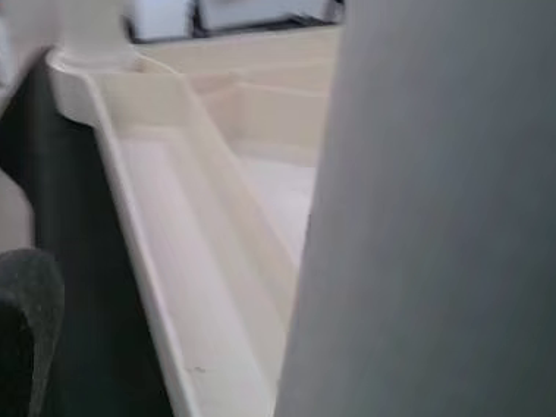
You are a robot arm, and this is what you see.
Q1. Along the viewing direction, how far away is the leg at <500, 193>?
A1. approx. 4.8 centimetres

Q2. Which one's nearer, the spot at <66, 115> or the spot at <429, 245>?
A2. the spot at <429, 245>

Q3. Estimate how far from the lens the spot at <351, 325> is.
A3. approx. 6.1 centimetres

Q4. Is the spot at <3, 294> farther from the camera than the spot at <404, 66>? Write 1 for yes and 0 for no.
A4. 1

